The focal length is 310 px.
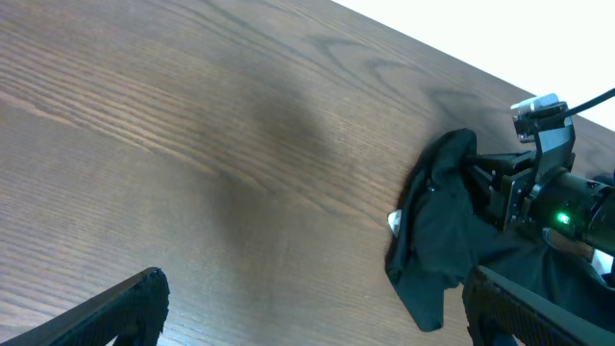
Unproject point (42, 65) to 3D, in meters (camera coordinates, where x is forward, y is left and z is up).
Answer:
(0.345, 0.299, 0.121)

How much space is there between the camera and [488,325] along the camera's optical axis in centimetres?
7.8

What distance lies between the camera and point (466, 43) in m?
0.525

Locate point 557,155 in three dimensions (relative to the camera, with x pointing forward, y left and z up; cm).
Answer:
(30.9, -24.8, 1.9)

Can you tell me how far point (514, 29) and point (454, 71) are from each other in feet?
0.334

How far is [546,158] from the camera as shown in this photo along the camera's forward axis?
0.305m

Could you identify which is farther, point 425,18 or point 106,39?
point 425,18

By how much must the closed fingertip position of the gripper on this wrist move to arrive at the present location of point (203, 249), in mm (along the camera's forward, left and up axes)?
(234, 112, -46)

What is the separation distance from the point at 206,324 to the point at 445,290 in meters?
0.289

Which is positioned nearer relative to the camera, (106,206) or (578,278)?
(106,206)

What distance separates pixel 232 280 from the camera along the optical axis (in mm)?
327

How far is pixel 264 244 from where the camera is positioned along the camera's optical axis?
34.9cm

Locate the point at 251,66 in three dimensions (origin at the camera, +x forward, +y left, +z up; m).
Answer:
(0.423, 0.080, 0.145)

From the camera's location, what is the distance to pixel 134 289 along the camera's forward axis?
0.083m

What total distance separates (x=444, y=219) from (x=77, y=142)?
420mm

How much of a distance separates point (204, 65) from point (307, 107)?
0.145 metres

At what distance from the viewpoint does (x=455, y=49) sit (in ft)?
1.770

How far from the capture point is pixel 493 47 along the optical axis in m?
0.520

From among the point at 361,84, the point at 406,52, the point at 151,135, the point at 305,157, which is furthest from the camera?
the point at 406,52

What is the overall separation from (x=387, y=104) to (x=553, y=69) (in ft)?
1.038

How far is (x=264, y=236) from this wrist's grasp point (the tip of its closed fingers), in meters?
0.264

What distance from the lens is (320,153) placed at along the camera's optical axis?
409mm

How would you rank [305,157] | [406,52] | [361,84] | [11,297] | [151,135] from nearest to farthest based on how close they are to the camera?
[11,297], [151,135], [305,157], [361,84], [406,52]

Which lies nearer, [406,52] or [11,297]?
[11,297]

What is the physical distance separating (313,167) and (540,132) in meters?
0.241

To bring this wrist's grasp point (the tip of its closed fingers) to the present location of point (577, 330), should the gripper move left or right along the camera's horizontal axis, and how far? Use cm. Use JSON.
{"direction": "right", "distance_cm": 5.2}

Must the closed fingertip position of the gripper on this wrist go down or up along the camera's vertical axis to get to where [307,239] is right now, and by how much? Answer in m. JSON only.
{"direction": "down", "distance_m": 0.043}
